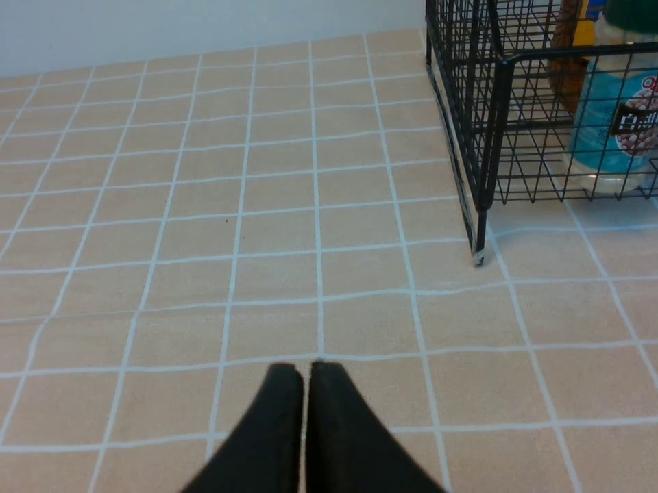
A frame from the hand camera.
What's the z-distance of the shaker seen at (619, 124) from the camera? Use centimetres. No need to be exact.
Approximately 33 centimetres
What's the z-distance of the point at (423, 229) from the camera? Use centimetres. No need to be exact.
Approximately 36 centimetres
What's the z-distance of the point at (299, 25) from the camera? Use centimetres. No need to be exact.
Approximately 56 centimetres
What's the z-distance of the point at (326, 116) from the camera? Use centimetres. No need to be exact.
Approximately 47 centimetres
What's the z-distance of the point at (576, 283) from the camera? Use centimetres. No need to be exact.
Approximately 32 centimetres
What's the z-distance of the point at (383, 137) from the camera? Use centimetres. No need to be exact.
Approximately 44 centimetres
